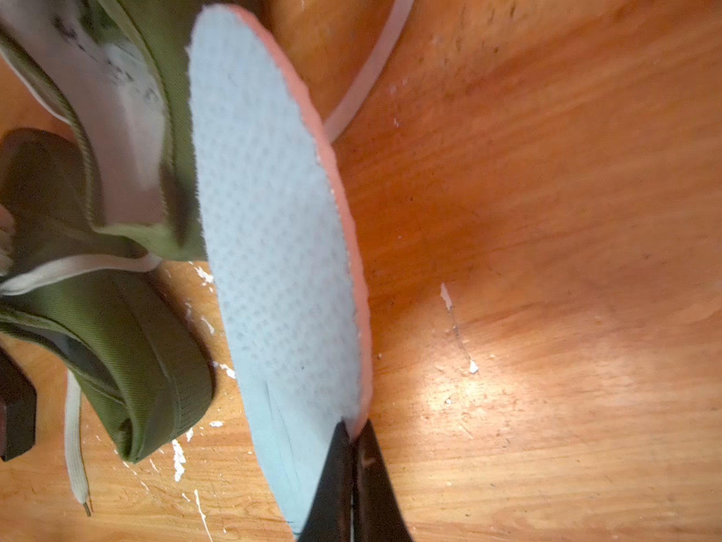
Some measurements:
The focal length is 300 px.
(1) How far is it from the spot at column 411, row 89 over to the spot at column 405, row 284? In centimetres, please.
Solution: about 8.6 centimetres
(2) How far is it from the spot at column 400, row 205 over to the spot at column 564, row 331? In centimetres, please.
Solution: about 8.7 centimetres
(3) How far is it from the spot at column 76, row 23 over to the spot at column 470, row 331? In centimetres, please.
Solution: about 23.8 centimetres
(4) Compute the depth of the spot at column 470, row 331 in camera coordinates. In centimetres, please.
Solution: about 14.5 centimetres
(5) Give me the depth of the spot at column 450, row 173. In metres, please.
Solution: about 0.139 metres
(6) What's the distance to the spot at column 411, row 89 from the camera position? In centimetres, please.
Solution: about 14.0 centimetres
